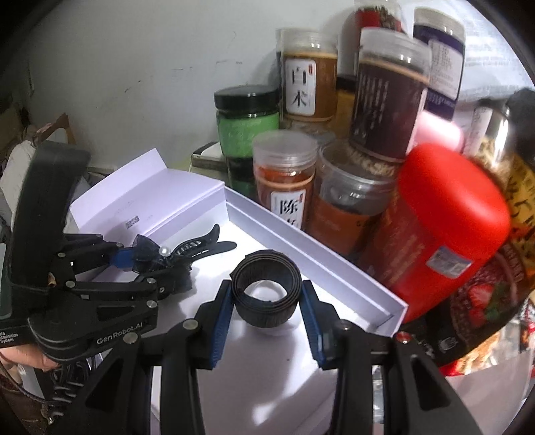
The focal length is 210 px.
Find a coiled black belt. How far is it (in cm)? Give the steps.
Pixel: (270, 265)
Endpoints: (231, 291), (300, 286)
Size in pixels = √((300 - 231)² + (291 - 286)²) = 69 px
True size ≈ 3.8 cm
Depth = focal length · true size / size in pixels = 210 · 3.8 / 69 = 11.6 cm
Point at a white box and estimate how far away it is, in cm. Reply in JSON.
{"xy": [266, 385], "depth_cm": 14.0}
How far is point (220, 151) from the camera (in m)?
0.342
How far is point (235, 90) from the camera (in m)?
0.188
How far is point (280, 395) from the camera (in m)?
0.133
